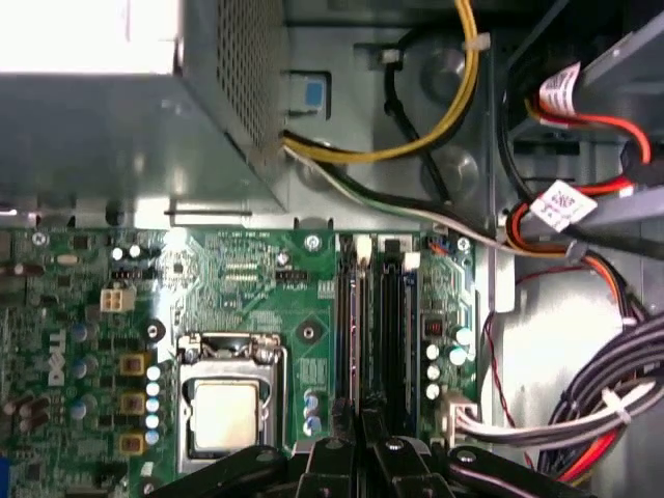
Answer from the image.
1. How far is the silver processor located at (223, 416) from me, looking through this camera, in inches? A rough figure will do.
~7 inches
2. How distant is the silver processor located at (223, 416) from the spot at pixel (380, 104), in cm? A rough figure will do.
~17 centimetres
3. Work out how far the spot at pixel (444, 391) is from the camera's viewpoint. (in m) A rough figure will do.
~0.19 metres
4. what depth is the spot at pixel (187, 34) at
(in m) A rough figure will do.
~0.06 metres
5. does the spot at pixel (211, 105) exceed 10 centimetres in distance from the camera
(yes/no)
no
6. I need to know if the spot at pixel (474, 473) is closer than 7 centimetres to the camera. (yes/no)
no
